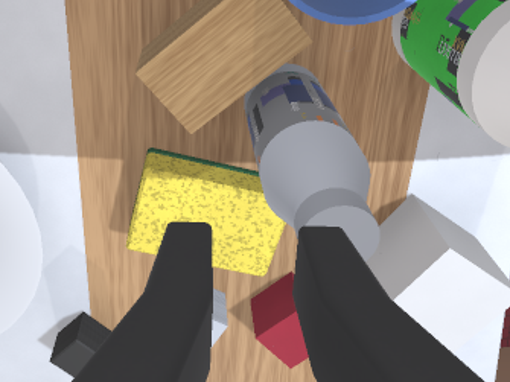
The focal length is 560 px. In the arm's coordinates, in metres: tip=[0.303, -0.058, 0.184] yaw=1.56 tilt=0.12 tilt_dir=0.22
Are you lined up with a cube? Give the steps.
Cube: pixel (439, 273)
Going straight down, the gripper lands at: (213, 15)
Error right in the picture ~ 0.135 m
Error up in the picture ~ -0.140 m
Picture right, in the arm's axes = (cos(yaw), sin(yaw)) = (cos(1.56), sin(1.56)) = (0.011, 1.000)
Picture up, in the arm's axes = (-sin(yaw), cos(yaw)) = (-1.000, 0.011)
Move = error right * picture right + error up * picture up = 0.135 * (0.011, 1.000) + (-0.140) * (-1.000, 0.011) = (0.141, 0.133) m
New position = tip + move = (0.303, -0.058) + (0.141, 0.133) = (0.444, 0.075) m
Length of the move = sqrt(0.141**2 + 0.133**2) = 0.194 m
Lined up (within 0.02 m)? 0.194 >= 0.02, so no
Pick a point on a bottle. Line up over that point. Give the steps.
Bottle: pixel (309, 157)
Going straight down, the gripper lands at: (213, 15)
Error right in the picture ~ 0.039 m
Error up in the picture ~ -0.043 m
Picture right, in the arm's axes = (cos(yaw), sin(yaw)) = (cos(1.56), sin(1.56)) = (0.011, 1.000)
Picture up, in the arm's axes = (-sin(yaw), cos(yaw)) = (-1.000, 0.011)
Move = error right * picture right + error up * picture up = 0.039 * (0.011, 1.000) + (-0.043) * (-1.000, 0.011) = (0.043, 0.039) m
New position = tip + move = (0.303, -0.058) + (0.043, 0.039) = (0.346, -0.019) m
Length of the move = sqrt(0.043**2 + 0.039**2) = 0.058 m
Lined up to begin with (within 0.02 m)? 0.058 >= 0.02, so no
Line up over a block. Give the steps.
Block: pixel (221, 47)
Going straight down, the gripper lands at: (213, 15)
Error right in the picture ~ 0.005 m
Error up in the picture ~ -0.016 m
Picture right, in the arm's axes = (cos(yaw), sin(yaw)) = (cos(1.56), sin(1.56)) = (0.011, 1.000)
Picture up, in the arm's axes = (-sin(yaw), cos(yaw)) = (-1.000, 0.011)
Move = error right * picture right + error up * picture up = 0.005 * (0.011, 1.000) + (-0.016) * (-1.000, 0.011) = (0.016, 0.005) m
New position = tip + move = (0.303, -0.058) + (0.016, 0.005) = (0.319, -0.053) m
Length of the move = sqrt(0.016**2 + 0.005**2) = 0.017 m
Lined up to begin with (within 0.02 m)? 0.017 < 0.02, so yes
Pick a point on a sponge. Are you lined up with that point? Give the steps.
Sponge: pixel (209, 201)
Going straight down, the gripper lands at: (213, 15)
Error right in the picture ~ 0.003 m
Error up in the picture ~ -0.113 m
Picture right, in the arm's axes = (cos(yaw), sin(yaw)) = (cos(1.56), sin(1.56)) = (0.011, 1.000)
Picture up, in the arm's axes = (-sin(yaw), cos(yaw)) = (-1.000, 0.011)
Move = error right * picture right + error up * picture up = 0.003 * (0.011, 1.000) + (-0.113) * (-1.000, 0.011) = (0.113, 0.002) m
New position = tip + move = (0.303, -0.058) + (0.113, 0.002) = (0.416, -0.056) m
Length of the move = sqrt(0.113**2 + 0.002**2) = 0.113 m
Lined up (within 0.02 m)? 0.113 >= 0.02, so no
